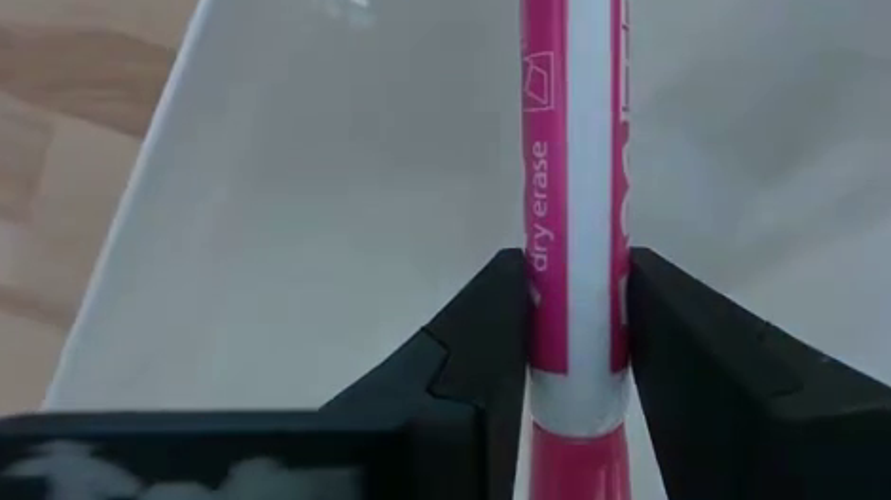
Prompt: How far sideways must you move the gripper to be aligned with the pink dry-erase marker? Answer in centimetres. Just the number. Count right as positive.
Response: -0.4

Prompt: How far back from the lens is the pink dry-erase marker? Answer in centimetres. Just the number.
Response: 8.9

Prompt: which way in the cam pic up or down so the jaws face the pink dry-erase marker
Response: up

